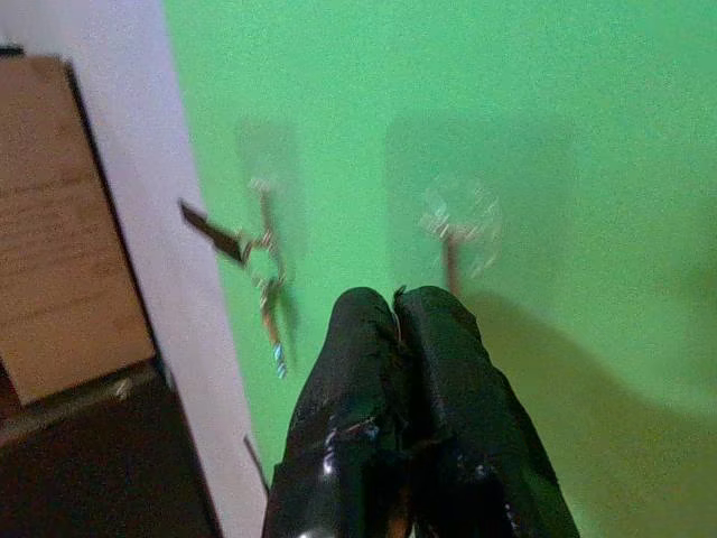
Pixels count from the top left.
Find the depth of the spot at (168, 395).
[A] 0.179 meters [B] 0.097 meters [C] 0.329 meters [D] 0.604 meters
D
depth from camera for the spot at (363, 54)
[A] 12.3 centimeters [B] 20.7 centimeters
A
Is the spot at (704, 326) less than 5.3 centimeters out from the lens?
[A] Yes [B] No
B
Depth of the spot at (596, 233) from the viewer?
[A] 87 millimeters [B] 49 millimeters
A
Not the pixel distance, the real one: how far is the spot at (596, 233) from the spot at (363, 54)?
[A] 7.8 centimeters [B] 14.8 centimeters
A
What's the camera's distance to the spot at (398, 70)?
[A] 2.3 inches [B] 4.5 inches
B
